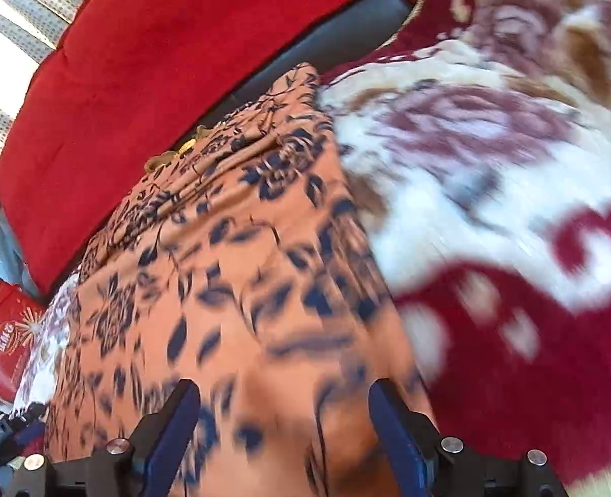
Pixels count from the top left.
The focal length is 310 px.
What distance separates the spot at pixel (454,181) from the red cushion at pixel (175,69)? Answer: Approximately 0.526 m
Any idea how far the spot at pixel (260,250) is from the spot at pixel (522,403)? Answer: Approximately 0.150 m
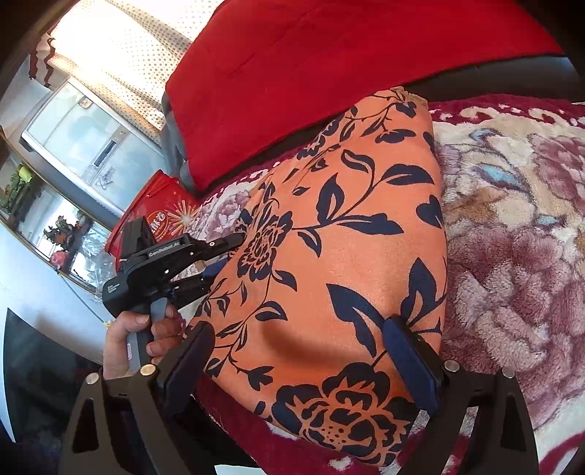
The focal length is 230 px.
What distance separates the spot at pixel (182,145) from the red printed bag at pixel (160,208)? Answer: Approximately 0.355 m
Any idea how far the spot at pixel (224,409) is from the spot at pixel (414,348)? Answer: Approximately 0.204 m
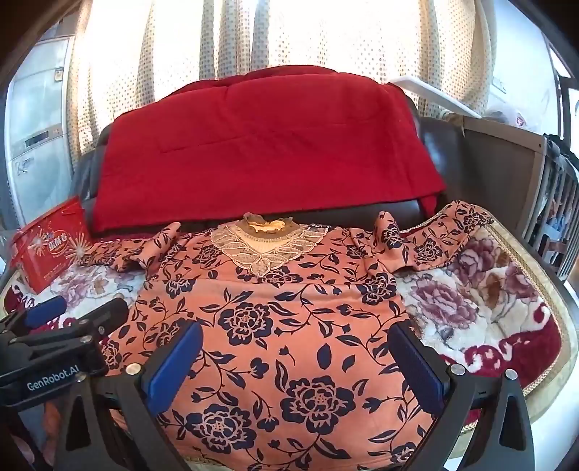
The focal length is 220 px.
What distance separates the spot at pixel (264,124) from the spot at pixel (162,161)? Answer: Approximately 0.254 m
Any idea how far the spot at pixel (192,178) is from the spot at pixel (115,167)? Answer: Approximately 0.272 m
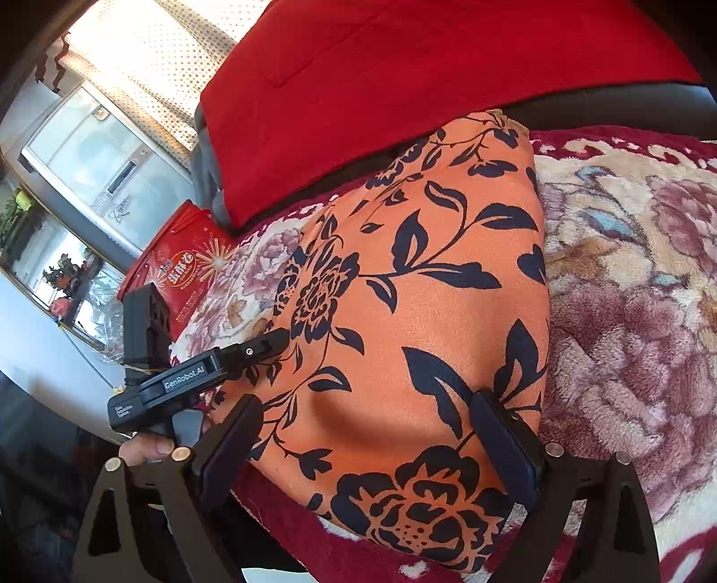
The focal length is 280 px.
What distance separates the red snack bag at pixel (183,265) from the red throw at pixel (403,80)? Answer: Approximately 0.586 m
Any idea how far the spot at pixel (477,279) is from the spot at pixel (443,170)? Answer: Approximately 0.088 m
